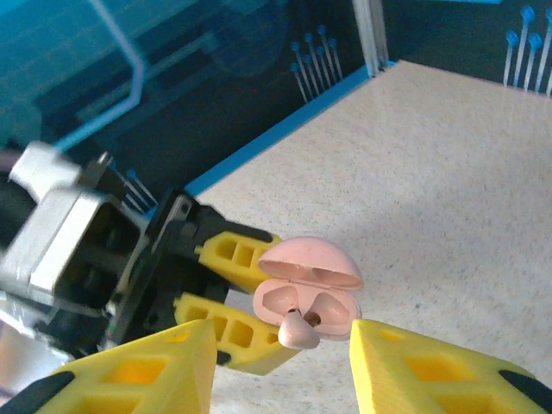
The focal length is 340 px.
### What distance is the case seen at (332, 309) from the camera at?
14.8 cm or so.

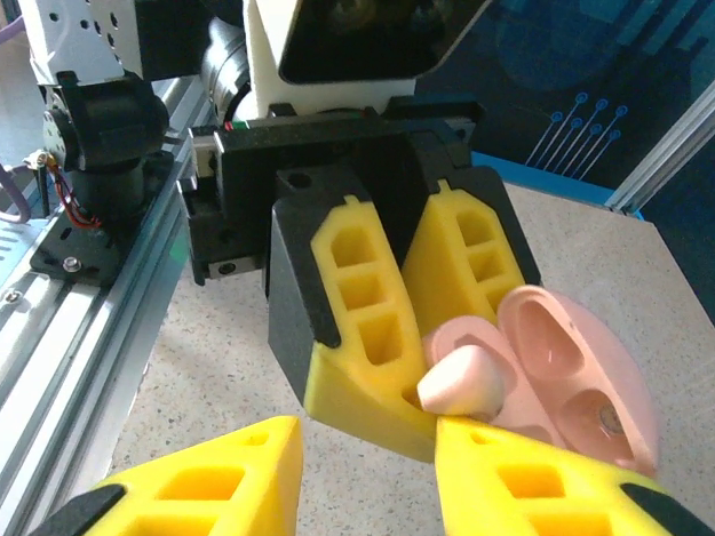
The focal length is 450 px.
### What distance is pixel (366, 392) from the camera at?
9.8 cm or so.

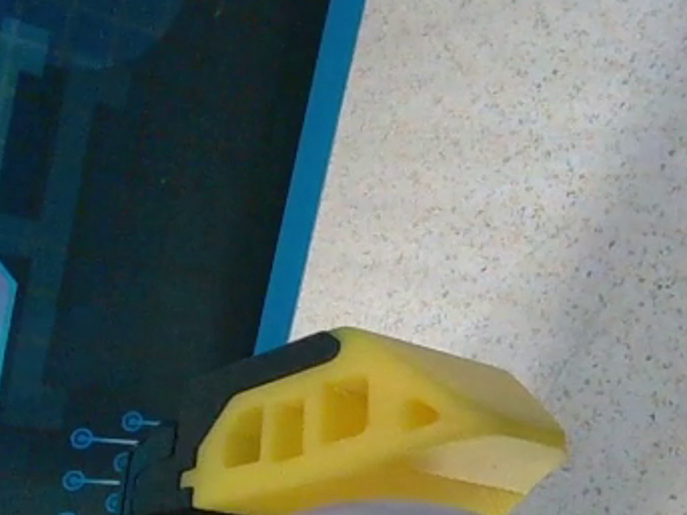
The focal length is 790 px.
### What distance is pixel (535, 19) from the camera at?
46.2 cm or so.

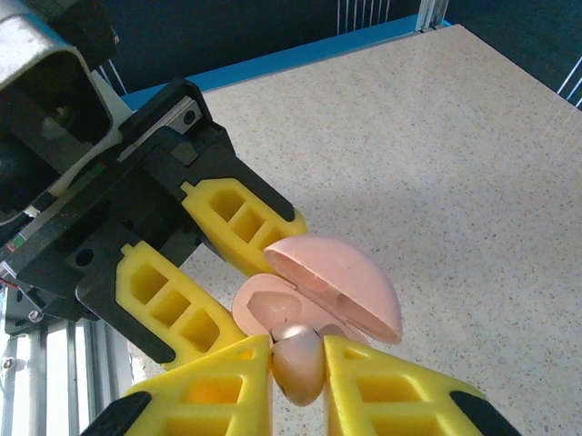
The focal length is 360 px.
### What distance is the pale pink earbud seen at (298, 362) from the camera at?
8.4 cm or so.

